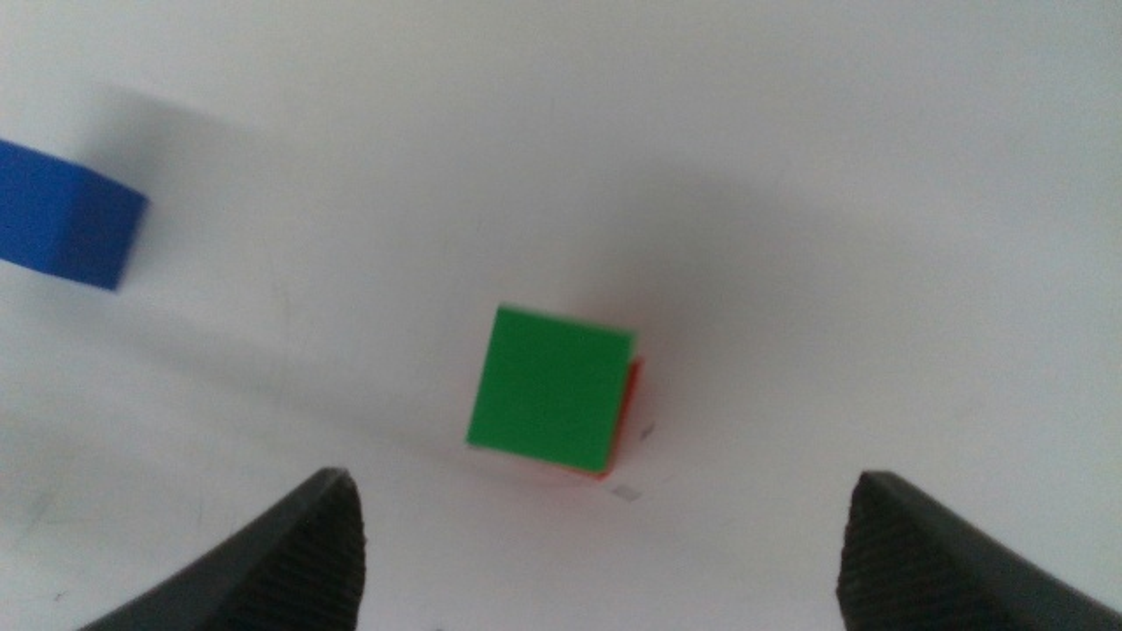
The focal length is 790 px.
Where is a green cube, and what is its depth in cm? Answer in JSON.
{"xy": [547, 386], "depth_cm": 25.7}
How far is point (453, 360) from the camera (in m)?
0.371
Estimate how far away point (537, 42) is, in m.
0.388
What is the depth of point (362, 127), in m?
0.392
